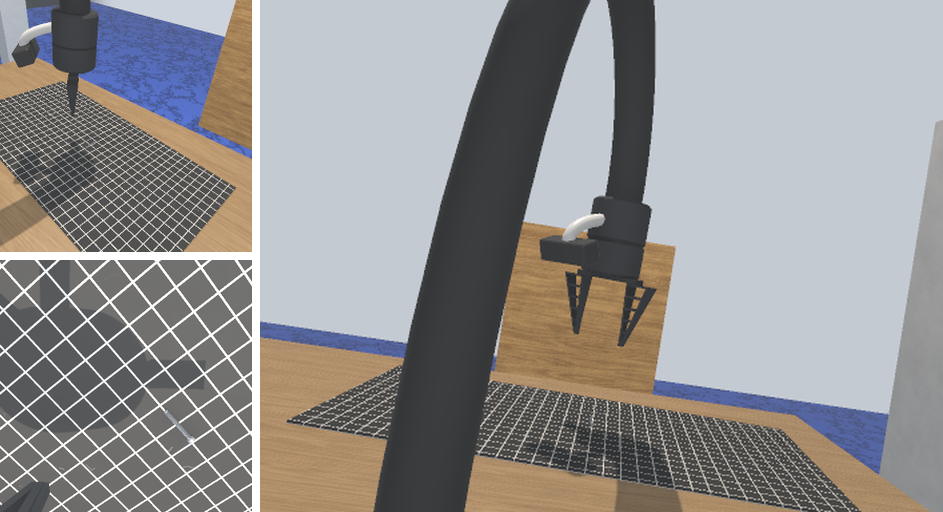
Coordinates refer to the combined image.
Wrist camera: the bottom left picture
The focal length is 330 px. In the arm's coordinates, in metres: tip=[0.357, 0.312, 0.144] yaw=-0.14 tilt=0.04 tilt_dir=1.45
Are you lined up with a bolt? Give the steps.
Bolt: at (179, 427)
Going straight down, the gripper lands at: (155, 377)
Error right in the image ≈ 0.016 m
Error up in the image ≈ -0.032 m
Image right, in the arm's axes = (cos(yaw), sin(yaw)) = (cos(-0.14), sin(-0.14)) = (0.990, -0.140)
Image up, in the arm's axes = (-sin(yaw), cos(yaw)) = (0.140, 0.990)
Move = error right × image right + error up × image up = 0.016 × (0.990, -0.140) + (-0.032) × (0.140, 0.990) = (0.011, -0.034) m
Target = tip + move = (0.357, 0.312) + (0.011, -0.034) = (0.368, 0.278) m
Distance to move = √(0.011² + (-0.034)²) = 0.036 m
Lined up (within 0.02 m)? 0.036 ≥ 0.02, so no
